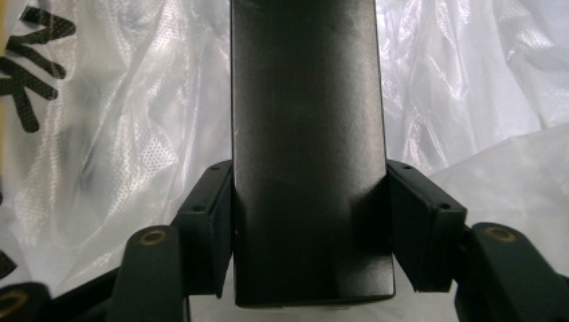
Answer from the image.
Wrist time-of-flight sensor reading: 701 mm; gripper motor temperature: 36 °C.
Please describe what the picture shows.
The picture shows a dark two-fingered gripper on either side of a smooth black rectangular object, with crinkled, translucent white plastic sheeting bearing some black markings behind it.
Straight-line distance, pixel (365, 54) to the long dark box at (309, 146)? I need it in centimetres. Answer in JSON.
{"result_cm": 4}
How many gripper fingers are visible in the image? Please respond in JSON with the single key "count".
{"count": 2}
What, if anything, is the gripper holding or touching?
The gripper is holding a black rectangular object between its two fingers.
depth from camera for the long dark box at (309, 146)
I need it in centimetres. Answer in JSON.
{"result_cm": 9}
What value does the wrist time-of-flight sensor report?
701 mm
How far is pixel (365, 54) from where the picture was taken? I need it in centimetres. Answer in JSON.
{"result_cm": 9}
